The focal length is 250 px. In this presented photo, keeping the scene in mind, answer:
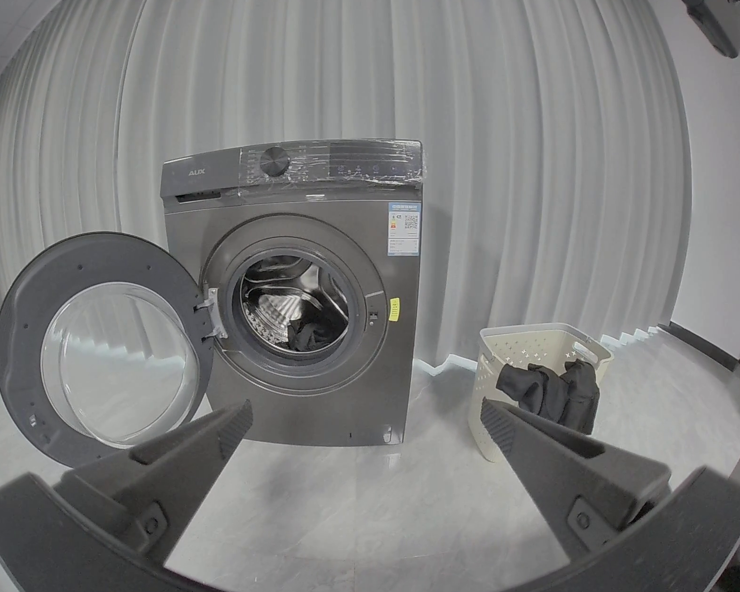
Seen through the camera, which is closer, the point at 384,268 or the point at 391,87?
the point at 384,268

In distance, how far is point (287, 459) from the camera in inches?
25.88

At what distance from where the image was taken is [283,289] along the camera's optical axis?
0.846 meters

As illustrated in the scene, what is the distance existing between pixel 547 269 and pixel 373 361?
3.084ft

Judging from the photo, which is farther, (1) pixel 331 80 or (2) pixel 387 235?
(1) pixel 331 80

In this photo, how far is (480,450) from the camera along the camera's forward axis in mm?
686

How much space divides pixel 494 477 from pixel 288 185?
3.080ft

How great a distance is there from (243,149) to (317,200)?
0.651ft

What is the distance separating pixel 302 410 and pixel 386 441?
0.281m

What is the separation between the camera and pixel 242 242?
1.623ft

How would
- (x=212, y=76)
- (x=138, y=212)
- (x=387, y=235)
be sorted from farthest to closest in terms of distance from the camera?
(x=138, y=212)
(x=212, y=76)
(x=387, y=235)

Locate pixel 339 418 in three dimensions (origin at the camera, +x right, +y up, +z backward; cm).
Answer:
(-8.6, -35.5, -66.3)

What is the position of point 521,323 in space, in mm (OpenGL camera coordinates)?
(713, -137, -1050)

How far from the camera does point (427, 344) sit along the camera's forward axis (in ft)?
3.669

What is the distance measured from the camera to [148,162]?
709 millimetres

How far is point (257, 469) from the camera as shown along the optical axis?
607 millimetres

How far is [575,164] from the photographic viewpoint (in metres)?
0.811

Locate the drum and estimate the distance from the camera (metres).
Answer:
(310, 334), 0.699 metres
